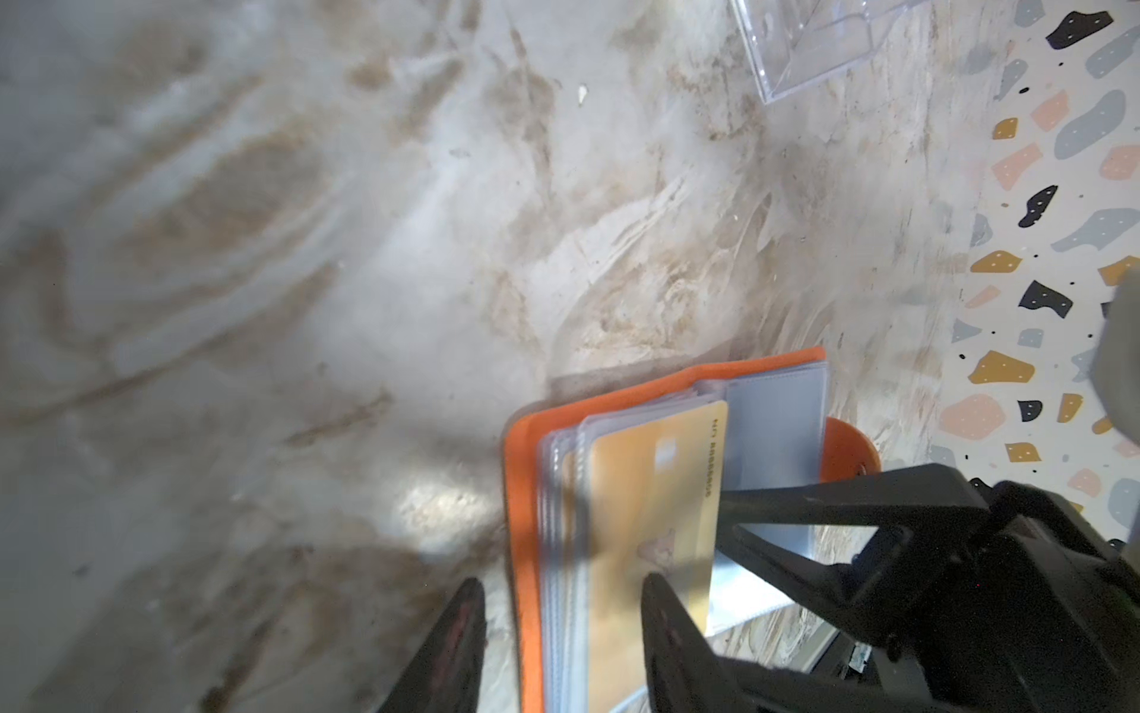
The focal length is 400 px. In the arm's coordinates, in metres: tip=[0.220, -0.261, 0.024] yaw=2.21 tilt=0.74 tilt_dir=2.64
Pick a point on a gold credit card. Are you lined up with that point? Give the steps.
Gold credit card: pixel (648, 494)
Going straight down, the gripper lands at: (534, 584)
Gap right in the picture ≈ 0.032 m
Gap up in the picture ≈ 0.016 m
Picture right, in the arm's axes = (cos(yaw), sin(yaw)) = (cos(2.21), sin(2.21)) = (-0.597, 0.803)
Picture up, in the arm's axes = (-sin(yaw), cos(yaw)) = (-0.803, -0.597)
Move = gap right × picture right + gap up × picture up = 0.032 × (-0.597, 0.803) + 0.016 × (-0.803, -0.597) = (-0.032, 0.016) m
Goal = tip + move = (0.220, -0.261) + (-0.032, 0.016) = (0.188, -0.245) m
Distance to move = √((-0.032)² + 0.016²) = 0.036 m
Lined up (within 0.02 m)? 0.036 ≥ 0.02, so no
